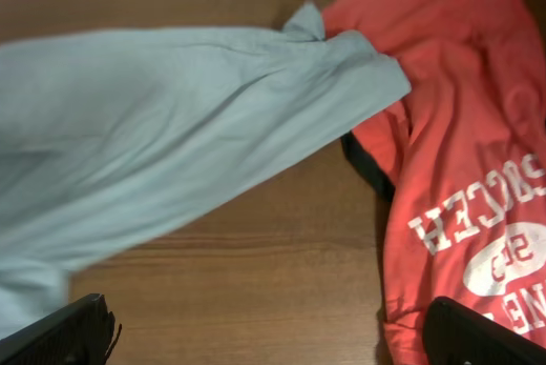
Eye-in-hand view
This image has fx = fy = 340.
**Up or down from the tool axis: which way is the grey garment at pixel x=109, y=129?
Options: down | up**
down

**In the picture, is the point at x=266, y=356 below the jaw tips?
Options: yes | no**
yes

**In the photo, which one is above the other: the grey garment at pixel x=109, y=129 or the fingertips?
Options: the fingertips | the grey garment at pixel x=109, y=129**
the grey garment at pixel x=109, y=129

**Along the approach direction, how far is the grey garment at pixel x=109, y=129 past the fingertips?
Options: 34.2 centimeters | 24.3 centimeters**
34.2 centimeters

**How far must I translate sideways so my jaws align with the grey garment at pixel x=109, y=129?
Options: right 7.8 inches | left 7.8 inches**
left 7.8 inches

